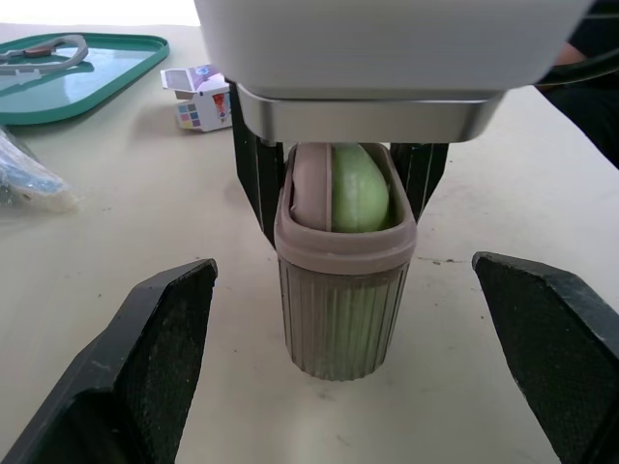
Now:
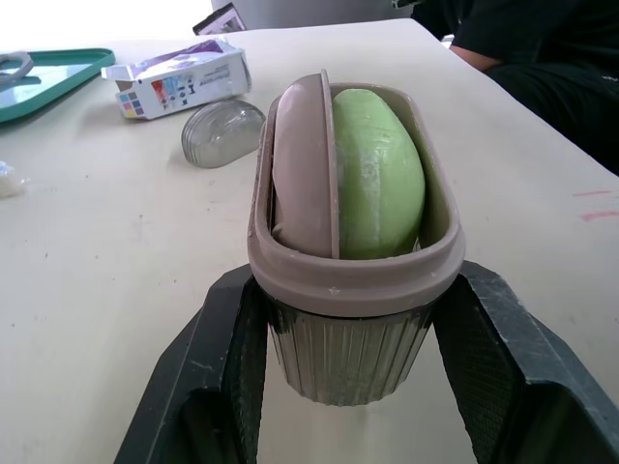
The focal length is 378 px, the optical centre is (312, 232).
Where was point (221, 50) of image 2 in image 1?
hidden
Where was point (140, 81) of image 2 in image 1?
[201, 93]
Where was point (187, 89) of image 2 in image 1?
hidden
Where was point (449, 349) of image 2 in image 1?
on the gripper
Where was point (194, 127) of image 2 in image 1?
hidden
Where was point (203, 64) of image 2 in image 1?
hidden
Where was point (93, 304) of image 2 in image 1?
hidden
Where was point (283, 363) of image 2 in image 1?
on the gripper
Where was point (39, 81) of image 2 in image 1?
[91, 69]
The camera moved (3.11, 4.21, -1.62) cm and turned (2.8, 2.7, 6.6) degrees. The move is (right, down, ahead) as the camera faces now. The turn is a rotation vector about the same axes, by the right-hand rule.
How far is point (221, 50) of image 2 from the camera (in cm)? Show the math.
In image 1: hidden, so can't triangulate
Estimated depth ≈ 33.9 cm
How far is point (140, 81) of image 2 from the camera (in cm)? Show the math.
In image 1: (201, 93)
Lens distortion: small
Without the rotation = (201, 93) rotated by (-2.8, -2.7, -6.6) degrees = (169, 126)
Shift in y = 126 - 81 = 45 px
Pixels from centre = 126 - 232 = -106 px
Depth = (focal length · move down - pixels from centre · move ahead) / shift = (378 · 4.21 - (-106) · (-1.62)) / 45 = (1591.38 - 171.72) / 45 = 1419.66 / 45 = 31.5 cm
